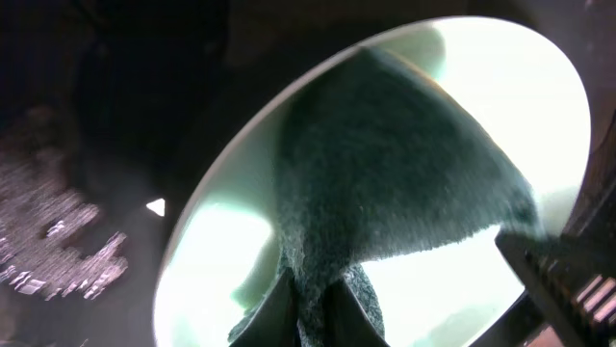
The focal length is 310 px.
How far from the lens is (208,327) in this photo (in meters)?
0.125

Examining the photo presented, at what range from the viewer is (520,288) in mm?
192

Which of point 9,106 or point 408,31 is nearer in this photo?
point 9,106

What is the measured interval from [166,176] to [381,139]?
0.068 meters

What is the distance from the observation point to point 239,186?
106 millimetres

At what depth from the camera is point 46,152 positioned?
0.265 ft

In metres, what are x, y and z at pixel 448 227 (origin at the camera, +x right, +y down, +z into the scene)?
(0.045, 0.018, 0.102)

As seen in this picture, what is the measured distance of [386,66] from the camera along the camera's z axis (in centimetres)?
10.2

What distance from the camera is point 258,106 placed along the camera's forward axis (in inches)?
3.79

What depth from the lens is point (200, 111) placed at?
0.298 ft

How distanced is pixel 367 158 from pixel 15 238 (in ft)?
0.343

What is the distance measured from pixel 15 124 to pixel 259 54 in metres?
0.063

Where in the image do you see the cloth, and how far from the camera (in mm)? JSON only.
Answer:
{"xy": [386, 173], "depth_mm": 100}

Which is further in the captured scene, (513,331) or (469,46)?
(513,331)

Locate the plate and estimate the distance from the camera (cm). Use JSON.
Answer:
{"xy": [500, 96], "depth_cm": 13.4}

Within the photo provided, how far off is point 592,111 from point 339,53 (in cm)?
15.4

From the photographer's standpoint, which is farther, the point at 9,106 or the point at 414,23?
the point at 414,23

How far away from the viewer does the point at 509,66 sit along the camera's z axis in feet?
0.414

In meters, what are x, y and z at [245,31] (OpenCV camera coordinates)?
(-0.018, -0.039, 0.086)
